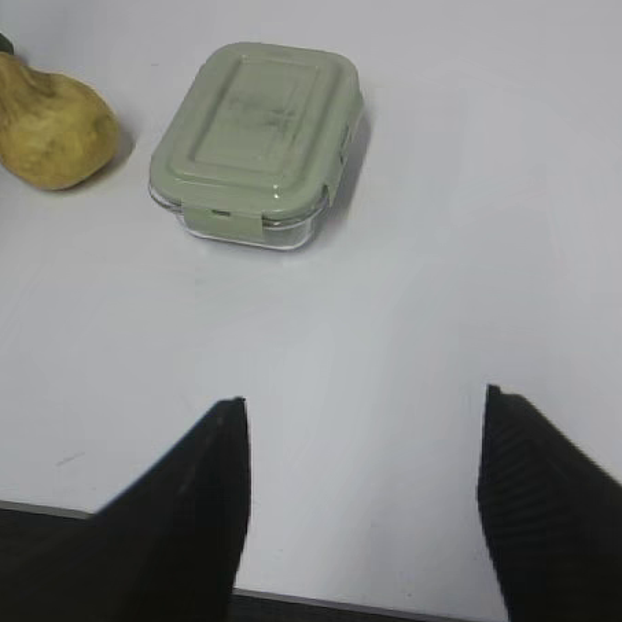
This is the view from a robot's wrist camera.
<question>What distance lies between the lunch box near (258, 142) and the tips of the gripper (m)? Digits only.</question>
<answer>0.298</answer>
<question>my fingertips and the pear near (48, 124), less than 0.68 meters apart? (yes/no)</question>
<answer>yes</answer>
